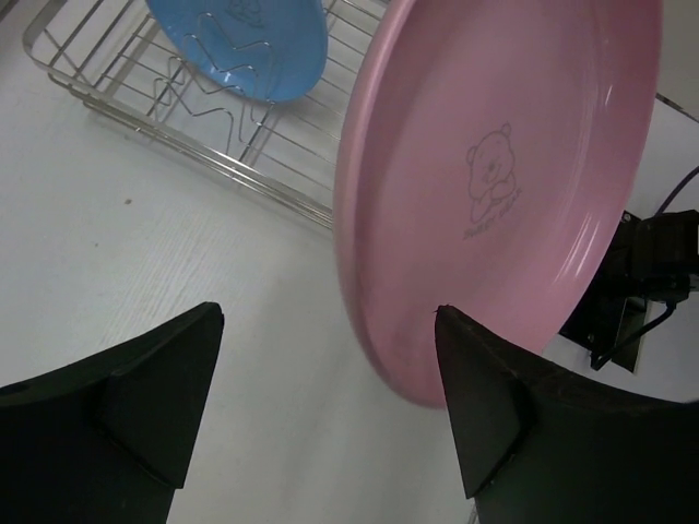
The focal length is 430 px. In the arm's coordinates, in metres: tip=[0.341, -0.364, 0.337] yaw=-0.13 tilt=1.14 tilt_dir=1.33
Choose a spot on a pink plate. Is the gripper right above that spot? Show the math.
Pink plate: pixel (498, 115)
Spot straight below the gripper: (272, 353)
Error right in the picture ≈ 0.075 m
Error up in the picture ≈ 0.088 m
Picture right, in the arm's axes = (cos(yaw), sin(yaw)) = (cos(-0.13), sin(-0.13)) = (0.992, -0.130)
Picture up, in the arm's axes = (-sin(yaw), cos(yaw)) = (0.130, 0.992)
Move = error right × picture right + error up × picture up = 0.075 × (0.992, -0.130) + 0.088 × (0.130, 0.992) = (0.086, 0.078) m
Target = tip + move = (0.341, -0.364) + (0.086, 0.078) = (0.427, -0.286) m
Distance to move = √(0.086² + 0.078²) = 0.116 m
Lined up (within 0.02 m)? 0.116 ≥ 0.02, so no
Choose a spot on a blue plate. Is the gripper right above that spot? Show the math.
Blue plate: pixel (260, 48)
Spot straight below the gripper: (272, 353)
Error right in the picture ≈ -0.030 m
Error up in the picture ≈ 0.304 m
Picture right, in the arm's axes = (cos(yaw), sin(yaw)) = (cos(-0.13), sin(-0.13)) = (0.992, -0.130)
Picture up, in the arm's axes = (-sin(yaw), cos(yaw)) = (0.130, 0.992)
Move = error right × picture right + error up × picture up = -0.030 × (0.992, -0.130) + 0.304 × (0.130, 0.992) = (0.010, 0.305) m
Target = tip + move = (0.341, -0.364) + (0.010, 0.305) = (0.351, -0.059) m
Distance to move = √(0.010² + 0.305²) = 0.305 m
Lined up (within 0.02 m)? 0.305 ≥ 0.02, so no
